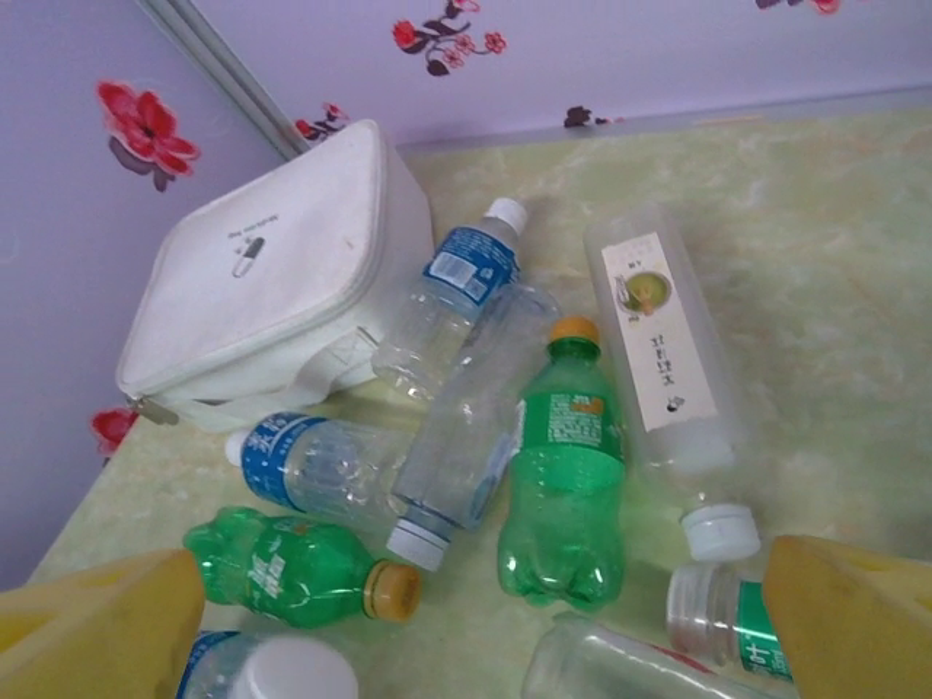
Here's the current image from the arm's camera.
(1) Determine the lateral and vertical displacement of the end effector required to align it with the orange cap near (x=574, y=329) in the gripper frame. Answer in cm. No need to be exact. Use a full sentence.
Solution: To center the orange cap near (x=574, y=329) on the tool axis, the gripper moves 6cm right and 6cm down.
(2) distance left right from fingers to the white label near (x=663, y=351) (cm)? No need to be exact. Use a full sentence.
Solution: Compared with the fingertips, the white label near (x=663, y=351) sits off to the side by 10cm right.
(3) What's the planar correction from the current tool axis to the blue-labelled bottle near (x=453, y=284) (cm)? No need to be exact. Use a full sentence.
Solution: To center the blue-labelled bottle near (x=453, y=284) on the tool axis, the gripper moves 1cm left and 5cm down.
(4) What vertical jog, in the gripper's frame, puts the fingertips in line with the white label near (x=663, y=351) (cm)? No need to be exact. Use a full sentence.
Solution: The gripper's vertical error to the white label near (x=663, y=351), expressed in its own frame, is 5cm down.
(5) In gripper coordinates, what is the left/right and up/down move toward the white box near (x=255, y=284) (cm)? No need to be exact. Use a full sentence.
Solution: In the gripper's own frame, pointing the fingers straight at the white box near (x=255, y=284) calls for a shift of 17cm left and 6cm down.
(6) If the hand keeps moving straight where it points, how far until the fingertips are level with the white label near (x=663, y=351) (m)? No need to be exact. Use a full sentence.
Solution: The fingertips would draw level with the white label near (x=663, y=351) after a forward move of 0.19m.
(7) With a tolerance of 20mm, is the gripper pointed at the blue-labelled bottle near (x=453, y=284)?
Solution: no
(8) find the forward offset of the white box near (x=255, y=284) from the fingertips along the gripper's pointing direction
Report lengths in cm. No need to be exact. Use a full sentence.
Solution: Measured along the approach axis, the fingertips are short of the white box near (x=255, y=284) by 35cm.
